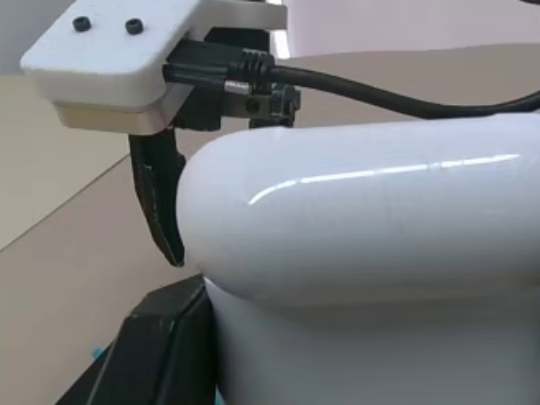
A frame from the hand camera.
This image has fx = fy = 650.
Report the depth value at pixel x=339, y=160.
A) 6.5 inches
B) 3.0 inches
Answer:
B
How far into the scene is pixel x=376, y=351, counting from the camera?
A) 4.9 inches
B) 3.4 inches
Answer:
B
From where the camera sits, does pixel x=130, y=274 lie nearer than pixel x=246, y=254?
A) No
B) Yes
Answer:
A
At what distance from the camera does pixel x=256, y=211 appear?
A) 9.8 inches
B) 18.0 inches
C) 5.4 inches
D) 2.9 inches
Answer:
D
